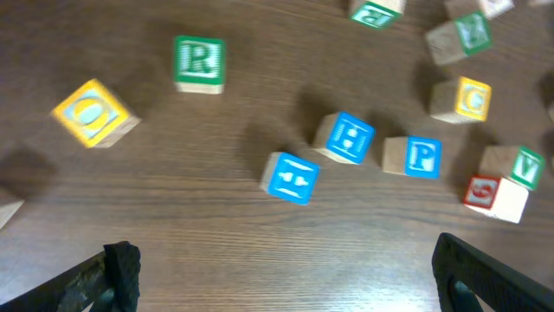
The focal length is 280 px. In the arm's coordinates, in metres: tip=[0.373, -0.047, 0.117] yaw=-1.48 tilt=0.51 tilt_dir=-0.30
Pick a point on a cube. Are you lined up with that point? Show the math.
Cube: pixel (93, 113)
Spot straight below the gripper: (241, 201)
Gap right in the picture ≈ -0.093 m
Gap up in the picture ≈ 0.060 m
Picture right, in the arm's axes = (cos(yaw), sin(yaw)) = (cos(-1.48), sin(-1.48)) = (0.091, -0.996)
Picture up, in the arm's axes = (-sin(yaw), cos(yaw)) = (0.996, 0.091)
Move = gap right × picture right + gap up × picture up = -0.093 × (0.091, -0.996) + 0.060 × (0.996, 0.091) = (0.051, 0.098) m
Goal = tip + move = (0.373, -0.047) + (0.051, 0.098) = (0.424, 0.051) m
Length of the move = √(0.051² + 0.098²) = 0.110 m
Lined up (within 0.02 m)? 0.110 ≥ 0.02, so no
